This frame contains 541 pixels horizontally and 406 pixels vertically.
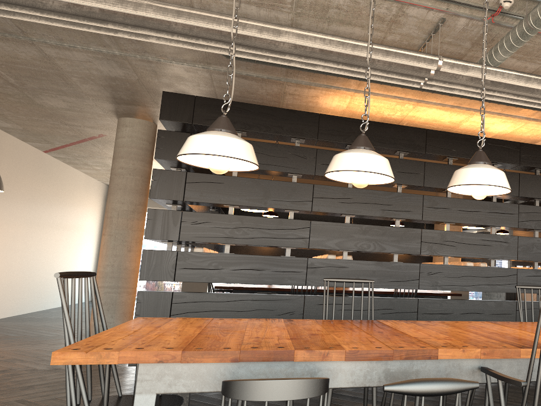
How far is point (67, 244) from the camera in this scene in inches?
519

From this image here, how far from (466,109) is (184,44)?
10.6ft

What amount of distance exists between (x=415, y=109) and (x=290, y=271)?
2.49 metres

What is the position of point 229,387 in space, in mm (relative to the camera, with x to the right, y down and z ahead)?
(-118, 588, 1689)

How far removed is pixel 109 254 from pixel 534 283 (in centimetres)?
572

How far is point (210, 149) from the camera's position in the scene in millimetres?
2349

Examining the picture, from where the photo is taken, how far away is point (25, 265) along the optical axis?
1117cm

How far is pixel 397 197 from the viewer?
5317 mm

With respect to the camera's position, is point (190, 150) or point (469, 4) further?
point (469, 4)

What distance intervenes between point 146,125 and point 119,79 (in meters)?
1.71

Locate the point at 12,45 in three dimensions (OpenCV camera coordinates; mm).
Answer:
(-2355, -1519, 5826)

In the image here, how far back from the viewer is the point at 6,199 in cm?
1024

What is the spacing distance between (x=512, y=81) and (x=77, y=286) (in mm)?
12544

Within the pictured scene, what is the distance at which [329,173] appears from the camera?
259 centimetres

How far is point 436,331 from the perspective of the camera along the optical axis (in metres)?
2.46

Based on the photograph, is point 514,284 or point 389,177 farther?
point 514,284

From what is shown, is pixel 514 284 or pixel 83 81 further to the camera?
pixel 83 81

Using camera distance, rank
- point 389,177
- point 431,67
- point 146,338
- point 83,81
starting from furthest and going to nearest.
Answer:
1. point 83,81
2. point 431,67
3. point 389,177
4. point 146,338

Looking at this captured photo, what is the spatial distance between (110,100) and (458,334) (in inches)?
237

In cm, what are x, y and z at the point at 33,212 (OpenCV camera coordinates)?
(-425, 19, 1130)

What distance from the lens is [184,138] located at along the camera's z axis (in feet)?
17.6

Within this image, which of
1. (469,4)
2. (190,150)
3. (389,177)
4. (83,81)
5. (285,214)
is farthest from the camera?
(285,214)

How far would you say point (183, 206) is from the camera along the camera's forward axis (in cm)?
583
